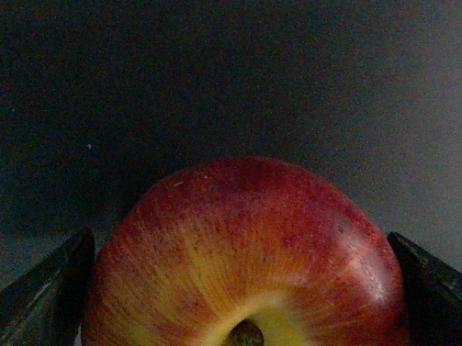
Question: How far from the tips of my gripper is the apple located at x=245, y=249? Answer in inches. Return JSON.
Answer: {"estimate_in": 1.1}

